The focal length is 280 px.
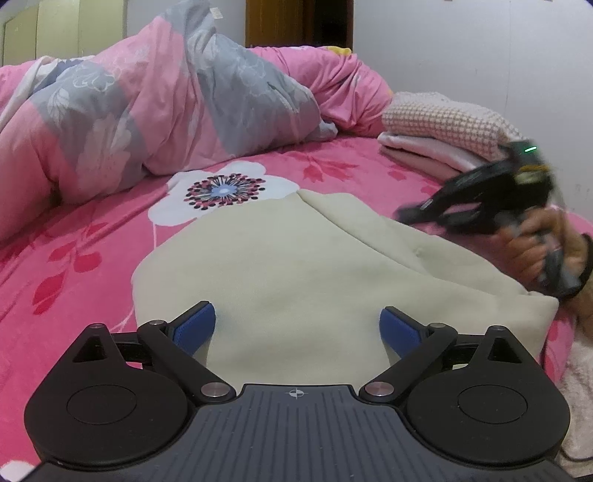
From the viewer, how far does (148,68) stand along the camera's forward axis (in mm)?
352

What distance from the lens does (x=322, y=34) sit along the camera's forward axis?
194.5cm

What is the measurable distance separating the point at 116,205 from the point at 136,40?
31.8 centimetres

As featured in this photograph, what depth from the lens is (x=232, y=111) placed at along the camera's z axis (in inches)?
19.38

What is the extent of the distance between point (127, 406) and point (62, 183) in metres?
0.47

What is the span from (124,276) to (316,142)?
1.811 ft

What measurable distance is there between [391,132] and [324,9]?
2.15 metres

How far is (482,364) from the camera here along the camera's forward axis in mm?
63

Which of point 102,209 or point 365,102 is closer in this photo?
point 102,209

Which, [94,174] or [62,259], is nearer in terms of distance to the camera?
[62,259]

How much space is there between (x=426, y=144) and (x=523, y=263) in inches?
14.02

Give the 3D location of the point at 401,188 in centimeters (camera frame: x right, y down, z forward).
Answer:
(18.1, -10.1, 45.6)

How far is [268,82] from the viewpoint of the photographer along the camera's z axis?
1.633 ft

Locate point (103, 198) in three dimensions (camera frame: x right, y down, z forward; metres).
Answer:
(-0.343, -0.084, 0.398)

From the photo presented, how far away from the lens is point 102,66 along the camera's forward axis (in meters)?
0.29

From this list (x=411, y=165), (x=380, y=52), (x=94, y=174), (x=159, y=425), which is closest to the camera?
(x=159, y=425)

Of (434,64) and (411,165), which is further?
(434,64)

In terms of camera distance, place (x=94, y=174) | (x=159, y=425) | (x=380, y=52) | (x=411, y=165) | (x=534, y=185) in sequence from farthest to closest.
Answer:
1. (x=380, y=52)
2. (x=411, y=165)
3. (x=94, y=174)
4. (x=534, y=185)
5. (x=159, y=425)

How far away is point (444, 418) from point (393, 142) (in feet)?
1.99

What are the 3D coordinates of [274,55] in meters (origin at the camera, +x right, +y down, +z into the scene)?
(-0.059, -0.483, 0.586)

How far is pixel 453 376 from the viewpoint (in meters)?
0.06

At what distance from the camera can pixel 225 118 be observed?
1.616 feet

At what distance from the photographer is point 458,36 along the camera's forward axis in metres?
0.94
